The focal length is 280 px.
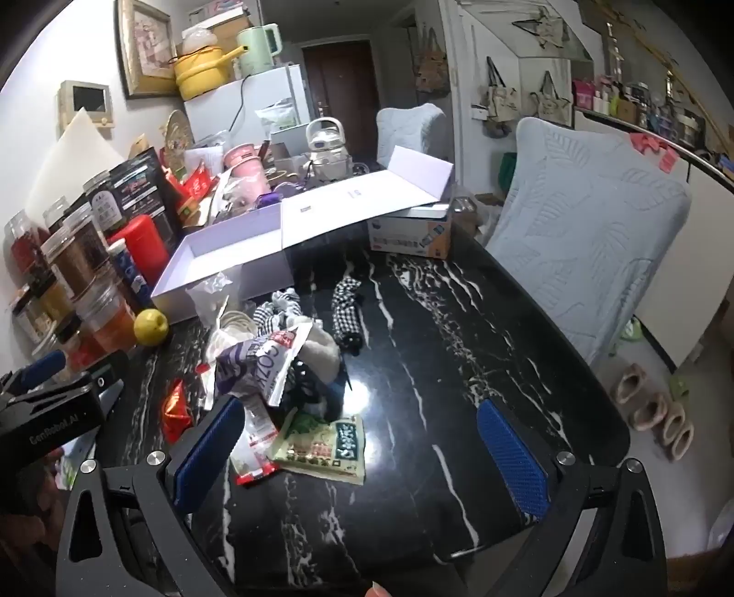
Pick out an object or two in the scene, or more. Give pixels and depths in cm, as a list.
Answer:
- red snack packet (177, 409): 22.3 cm
- empty lavender box (220, 262): 48.3 cm
- black marble table (436, 368): 25.8 cm
- purple-and-white packet (257, 363): 19.3 cm
- yellow lemon (150, 327): 31.0 cm
- green snack pack (321, 448): 19.9 cm

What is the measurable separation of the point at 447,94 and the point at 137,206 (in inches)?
88.81

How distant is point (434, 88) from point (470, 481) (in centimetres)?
249.0

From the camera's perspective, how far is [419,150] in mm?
626

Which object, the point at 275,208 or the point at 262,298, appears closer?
the point at 262,298

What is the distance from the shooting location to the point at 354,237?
47.2cm

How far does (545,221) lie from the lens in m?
0.485

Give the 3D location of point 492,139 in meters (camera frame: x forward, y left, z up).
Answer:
(1.709, -1.009, 1.334)

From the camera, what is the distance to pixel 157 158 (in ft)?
1.328

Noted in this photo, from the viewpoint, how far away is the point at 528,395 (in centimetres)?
21.7

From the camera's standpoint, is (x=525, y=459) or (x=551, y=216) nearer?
(x=525, y=459)

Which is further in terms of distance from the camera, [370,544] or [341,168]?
[341,168]

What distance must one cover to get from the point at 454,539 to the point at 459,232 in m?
0.432

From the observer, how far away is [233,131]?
0.911 m

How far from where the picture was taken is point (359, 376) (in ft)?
0.869

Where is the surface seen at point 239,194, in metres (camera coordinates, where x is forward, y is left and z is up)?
(0.508, 0.251, 0.244)

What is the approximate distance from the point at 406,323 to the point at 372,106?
4.041 m

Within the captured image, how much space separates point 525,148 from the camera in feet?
1.599
